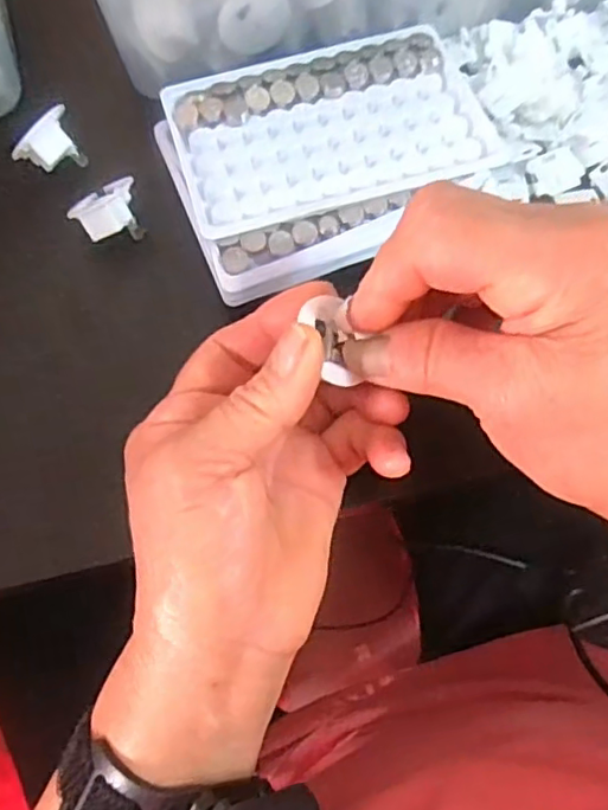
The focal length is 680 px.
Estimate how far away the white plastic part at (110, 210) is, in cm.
31.0
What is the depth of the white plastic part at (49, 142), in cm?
31.7
